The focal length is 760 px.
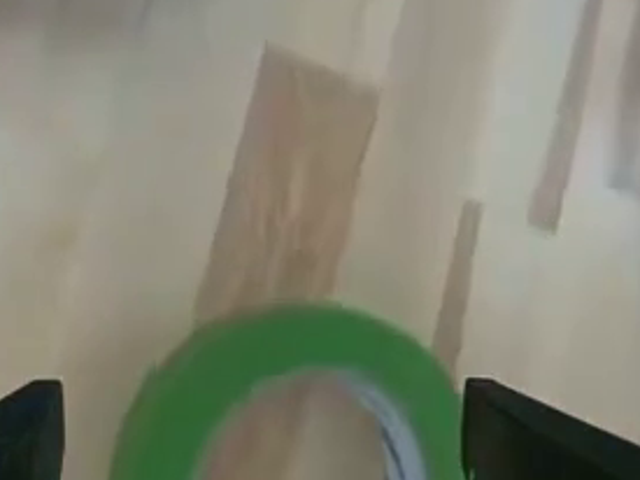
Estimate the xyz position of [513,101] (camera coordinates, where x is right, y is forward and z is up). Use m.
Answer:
(0.073, 0.308, 0.053)

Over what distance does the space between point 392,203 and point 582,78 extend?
10.4 centimetres

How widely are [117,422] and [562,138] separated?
0.672 ft

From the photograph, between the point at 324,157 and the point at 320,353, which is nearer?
the point at 320,353

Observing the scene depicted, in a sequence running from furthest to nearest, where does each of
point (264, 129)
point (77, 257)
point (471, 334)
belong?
point (471, 334) → point (264, 129) → point (77, 257)

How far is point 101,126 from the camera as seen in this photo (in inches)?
9.25

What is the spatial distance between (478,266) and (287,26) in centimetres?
11.3

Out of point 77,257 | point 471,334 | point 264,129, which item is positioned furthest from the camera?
point 471,334

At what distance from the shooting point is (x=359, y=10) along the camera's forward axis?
28.1cm

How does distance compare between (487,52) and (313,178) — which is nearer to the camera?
(313,178)

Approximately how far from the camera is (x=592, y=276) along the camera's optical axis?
1.045ft

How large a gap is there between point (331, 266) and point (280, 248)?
0.80 inches

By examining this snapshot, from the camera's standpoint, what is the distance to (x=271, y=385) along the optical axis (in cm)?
23.0

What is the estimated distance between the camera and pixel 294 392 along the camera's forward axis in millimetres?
257

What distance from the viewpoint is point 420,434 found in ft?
0.819

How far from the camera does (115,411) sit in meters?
0.230

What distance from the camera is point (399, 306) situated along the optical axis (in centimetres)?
27.8

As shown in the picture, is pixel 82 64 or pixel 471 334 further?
pixel 471 334

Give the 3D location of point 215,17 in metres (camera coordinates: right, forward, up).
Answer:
(-0.036, 0.257, 0.075)

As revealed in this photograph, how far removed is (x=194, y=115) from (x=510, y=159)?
127 millimetres

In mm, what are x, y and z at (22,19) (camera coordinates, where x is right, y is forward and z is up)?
(-92, 226, 69)

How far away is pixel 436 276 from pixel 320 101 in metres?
0.076

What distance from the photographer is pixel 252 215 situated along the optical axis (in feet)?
0.840
